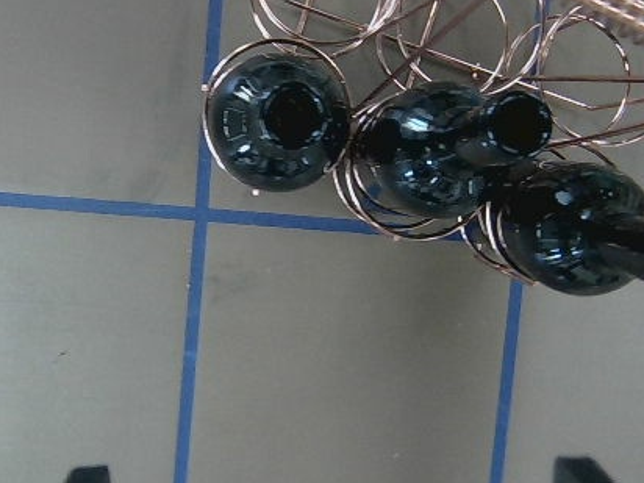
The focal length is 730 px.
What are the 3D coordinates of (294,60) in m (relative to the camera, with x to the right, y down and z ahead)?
(-0.014, -0.094, 0.374)

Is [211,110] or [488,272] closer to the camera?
[211,110]

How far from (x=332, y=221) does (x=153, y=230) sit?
13.0cm

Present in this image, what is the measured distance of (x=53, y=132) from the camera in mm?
507

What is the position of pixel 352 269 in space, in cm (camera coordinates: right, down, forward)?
(2.2, 2.1, 54.2)

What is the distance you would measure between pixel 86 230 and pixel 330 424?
0.757ft

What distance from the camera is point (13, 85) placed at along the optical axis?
500 mm

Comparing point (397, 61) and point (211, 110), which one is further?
point (397, 61)

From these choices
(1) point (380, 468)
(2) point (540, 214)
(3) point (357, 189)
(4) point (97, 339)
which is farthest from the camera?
(1) point (380, 468)

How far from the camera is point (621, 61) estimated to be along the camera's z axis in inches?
21.63

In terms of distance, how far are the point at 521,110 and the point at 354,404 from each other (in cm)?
33.0

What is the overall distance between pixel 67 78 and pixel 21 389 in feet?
0.750

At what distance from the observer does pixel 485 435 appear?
56.7 centimetres

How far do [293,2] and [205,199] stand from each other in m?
0.155

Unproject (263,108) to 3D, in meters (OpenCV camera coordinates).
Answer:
(-0.028, -0.064, 0.344)

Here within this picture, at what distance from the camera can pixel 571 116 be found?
1.801ft

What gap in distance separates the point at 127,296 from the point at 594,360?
0.355 meters

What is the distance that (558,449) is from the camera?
1.886ft

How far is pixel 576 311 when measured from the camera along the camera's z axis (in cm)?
56.5

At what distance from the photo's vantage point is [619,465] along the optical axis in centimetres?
58.2

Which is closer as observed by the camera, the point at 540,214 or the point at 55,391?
the point at 540,214

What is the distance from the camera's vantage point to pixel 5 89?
0.500 m

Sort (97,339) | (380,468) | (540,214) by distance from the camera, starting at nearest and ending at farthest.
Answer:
(540,214) → (97,339) → (380,468)
